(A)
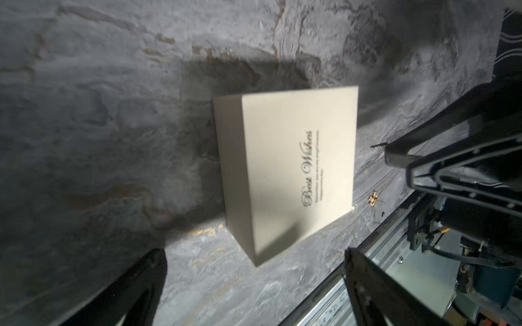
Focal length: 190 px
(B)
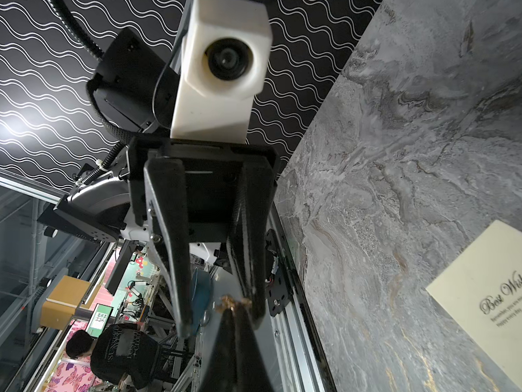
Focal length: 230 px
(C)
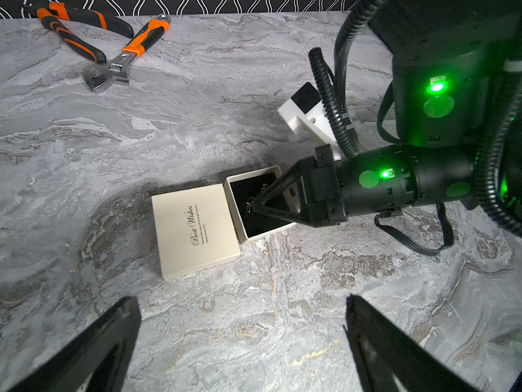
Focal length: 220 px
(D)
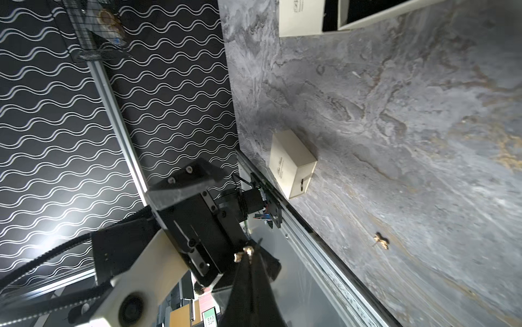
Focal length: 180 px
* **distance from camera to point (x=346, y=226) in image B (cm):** 39.8
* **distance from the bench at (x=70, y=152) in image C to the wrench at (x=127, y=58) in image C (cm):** 16.9
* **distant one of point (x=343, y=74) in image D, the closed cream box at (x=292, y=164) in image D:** closed cream box at (x=292, y=164) in image D
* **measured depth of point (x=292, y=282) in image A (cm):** 17.9
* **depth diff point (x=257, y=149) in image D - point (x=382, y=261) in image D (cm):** 33.3
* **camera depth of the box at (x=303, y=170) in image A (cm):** 10.0
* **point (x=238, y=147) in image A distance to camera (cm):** 8.7
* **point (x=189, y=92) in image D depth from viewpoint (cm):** 66.3
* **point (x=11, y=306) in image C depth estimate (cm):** 18.2
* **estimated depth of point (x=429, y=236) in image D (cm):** 15.3
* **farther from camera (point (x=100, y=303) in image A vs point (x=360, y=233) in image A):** point (x=360, y=233) in image A
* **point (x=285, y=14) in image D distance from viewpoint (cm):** 20.4
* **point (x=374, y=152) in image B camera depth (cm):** 40.0
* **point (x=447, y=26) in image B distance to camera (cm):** 35.8
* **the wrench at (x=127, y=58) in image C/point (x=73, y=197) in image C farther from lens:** wrench at (x=127, y=58) in image C
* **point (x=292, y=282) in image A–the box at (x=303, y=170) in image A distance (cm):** 12.6
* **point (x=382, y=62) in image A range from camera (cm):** 18.1
